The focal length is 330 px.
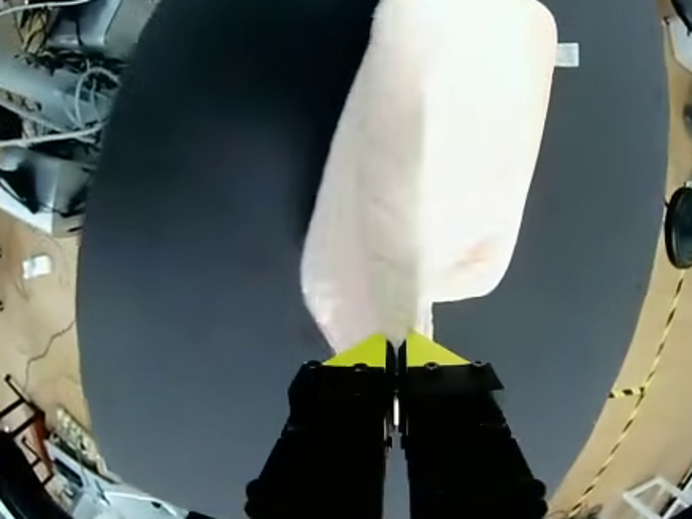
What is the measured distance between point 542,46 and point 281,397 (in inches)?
18.03

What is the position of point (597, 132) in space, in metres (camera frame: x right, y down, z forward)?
(0.281, -0.137, 0.278)

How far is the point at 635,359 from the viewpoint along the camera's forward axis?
115.9 centimetres

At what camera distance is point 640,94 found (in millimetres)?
269

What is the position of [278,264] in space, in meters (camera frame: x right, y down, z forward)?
(-0.060, 0.005, 0.292)

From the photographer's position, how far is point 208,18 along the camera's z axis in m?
0.256

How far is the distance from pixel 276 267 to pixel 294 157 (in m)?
0.096

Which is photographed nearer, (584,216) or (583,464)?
(584,216)

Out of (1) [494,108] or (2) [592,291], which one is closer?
(1) [494,108]

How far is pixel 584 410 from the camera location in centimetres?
32.9

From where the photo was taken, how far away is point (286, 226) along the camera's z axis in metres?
0.287

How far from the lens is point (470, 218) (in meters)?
0.285

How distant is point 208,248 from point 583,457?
6.496ft

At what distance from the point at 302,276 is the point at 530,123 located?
0.265m

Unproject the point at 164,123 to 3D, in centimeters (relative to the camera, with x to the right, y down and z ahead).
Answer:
(-18.2, -12.3, 27.1)

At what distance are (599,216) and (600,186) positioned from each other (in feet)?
0.114

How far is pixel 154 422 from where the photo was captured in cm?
31.4

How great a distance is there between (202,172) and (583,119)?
0.399 meters

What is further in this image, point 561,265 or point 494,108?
point 561,265

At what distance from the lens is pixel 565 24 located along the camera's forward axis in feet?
0.843

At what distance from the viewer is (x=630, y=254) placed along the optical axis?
300 mm
